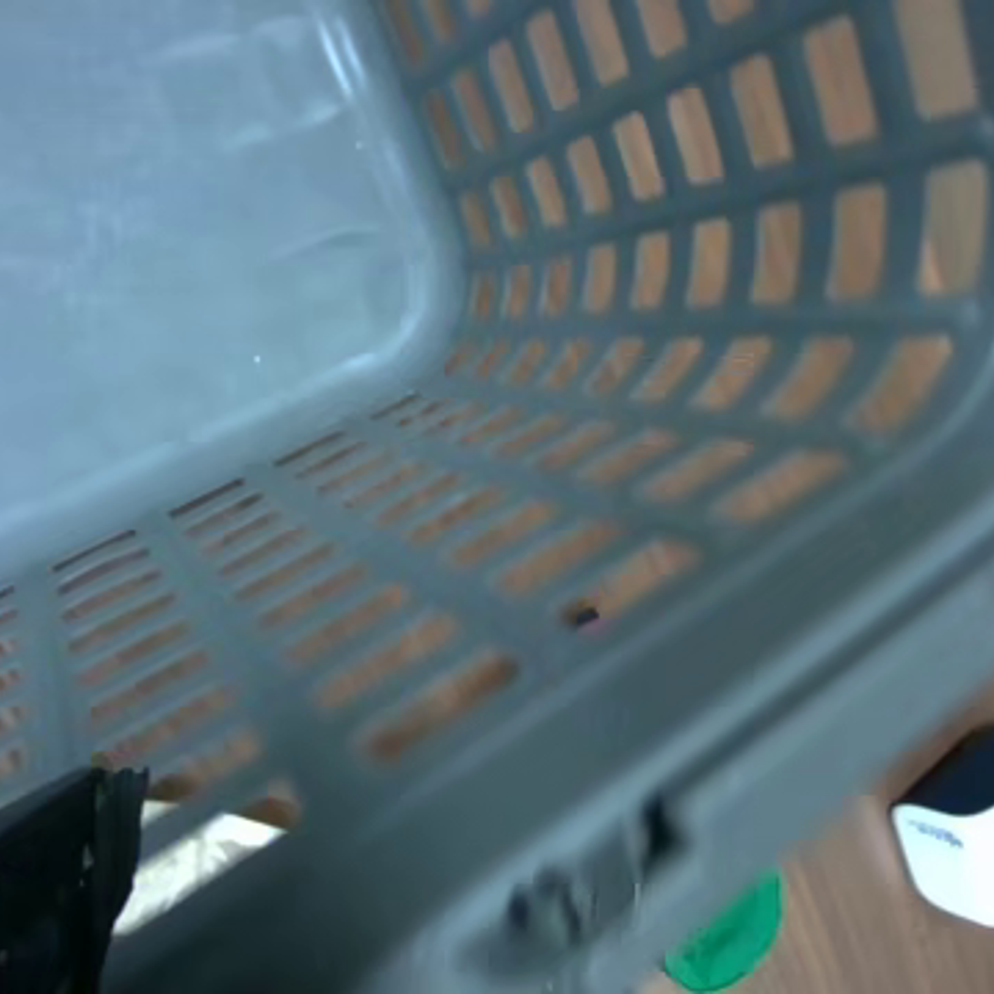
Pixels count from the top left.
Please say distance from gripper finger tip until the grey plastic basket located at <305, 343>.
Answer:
26.2 cm
